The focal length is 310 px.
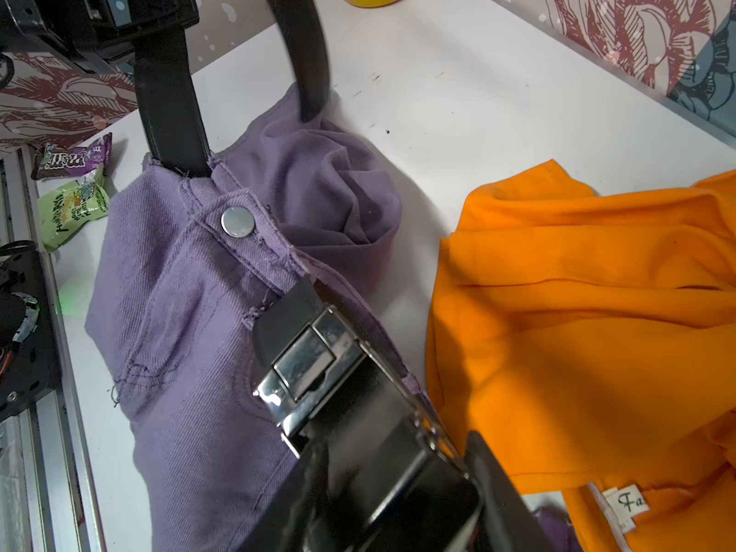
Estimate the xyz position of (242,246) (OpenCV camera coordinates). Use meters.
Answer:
(-0.062, -0.014, 0.162)

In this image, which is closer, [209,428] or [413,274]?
[209,428]

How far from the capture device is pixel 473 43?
42.4 cm

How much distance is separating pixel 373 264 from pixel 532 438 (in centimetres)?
17.6

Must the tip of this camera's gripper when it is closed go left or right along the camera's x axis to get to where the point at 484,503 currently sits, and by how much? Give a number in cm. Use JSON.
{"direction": "right", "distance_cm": 1.7}

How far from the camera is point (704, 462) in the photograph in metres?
0.209

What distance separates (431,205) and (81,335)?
0.428 m

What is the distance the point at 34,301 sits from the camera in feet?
1.321

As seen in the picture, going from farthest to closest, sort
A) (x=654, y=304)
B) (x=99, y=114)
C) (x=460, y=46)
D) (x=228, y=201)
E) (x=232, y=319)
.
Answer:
(x=99, y=114) > (x=460, y=46) > (x=654, y=304) > (x=228, y=201) > (x=232, y=319)

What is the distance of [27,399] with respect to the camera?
360 millimetres

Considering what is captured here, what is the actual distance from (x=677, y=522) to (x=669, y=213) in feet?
0.695

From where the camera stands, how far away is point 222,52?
0.590 metres

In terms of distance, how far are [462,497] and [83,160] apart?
62.4 cm

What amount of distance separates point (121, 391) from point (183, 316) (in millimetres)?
55

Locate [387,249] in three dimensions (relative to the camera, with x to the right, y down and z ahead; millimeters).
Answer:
(19, -23, 281)

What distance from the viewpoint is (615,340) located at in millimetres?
207

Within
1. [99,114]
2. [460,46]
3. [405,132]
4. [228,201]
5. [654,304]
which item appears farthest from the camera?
[99,114]

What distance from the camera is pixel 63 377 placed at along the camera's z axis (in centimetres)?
37.4

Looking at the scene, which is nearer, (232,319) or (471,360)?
(232,319)

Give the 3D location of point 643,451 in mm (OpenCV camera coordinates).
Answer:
(174, 103, 181)

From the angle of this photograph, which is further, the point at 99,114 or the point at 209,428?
the point at 99,114

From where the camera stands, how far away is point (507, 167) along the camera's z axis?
0.343 metres

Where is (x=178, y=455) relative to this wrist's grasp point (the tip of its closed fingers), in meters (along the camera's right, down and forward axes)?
(-0.098, 0.030, 0.061)

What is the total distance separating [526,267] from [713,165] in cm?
24.4

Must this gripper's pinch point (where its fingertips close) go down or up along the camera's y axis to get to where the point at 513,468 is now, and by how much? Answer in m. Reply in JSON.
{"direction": "down", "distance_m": 0.078}

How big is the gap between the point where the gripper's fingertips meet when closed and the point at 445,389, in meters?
0.188

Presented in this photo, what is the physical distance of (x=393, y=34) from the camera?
465 millimetres
